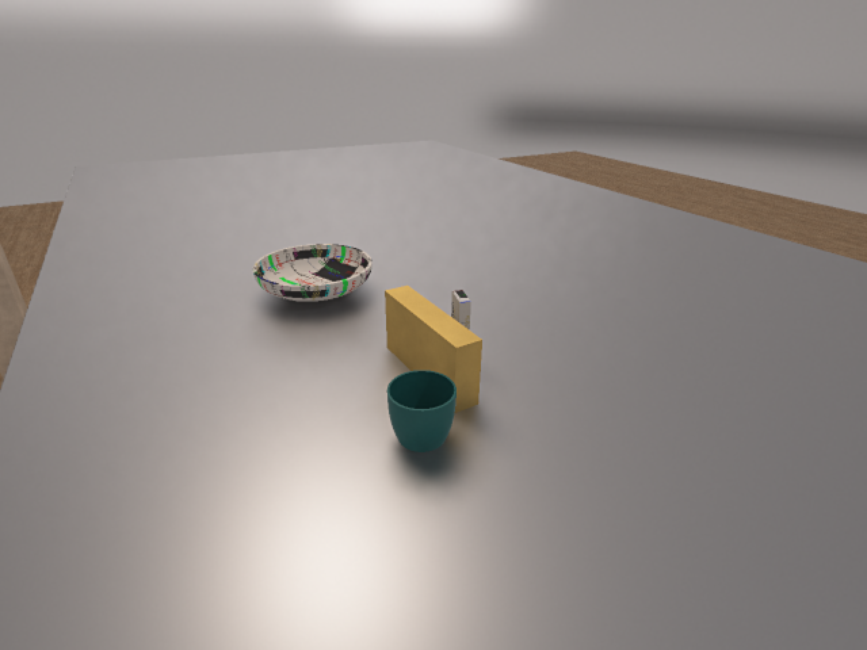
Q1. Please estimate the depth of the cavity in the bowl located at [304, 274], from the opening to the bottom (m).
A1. 0.027

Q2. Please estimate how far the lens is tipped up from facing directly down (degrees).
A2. 62

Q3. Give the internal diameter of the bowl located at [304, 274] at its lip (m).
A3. 0.126

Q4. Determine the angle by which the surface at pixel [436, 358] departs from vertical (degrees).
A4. 0

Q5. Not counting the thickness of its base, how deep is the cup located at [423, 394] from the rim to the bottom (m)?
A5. 0.036

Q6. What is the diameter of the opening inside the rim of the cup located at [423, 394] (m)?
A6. 0.045

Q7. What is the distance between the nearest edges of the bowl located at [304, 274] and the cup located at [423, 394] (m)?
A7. 0.195

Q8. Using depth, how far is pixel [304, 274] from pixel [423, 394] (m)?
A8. 0.304

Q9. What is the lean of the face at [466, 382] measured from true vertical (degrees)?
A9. 0

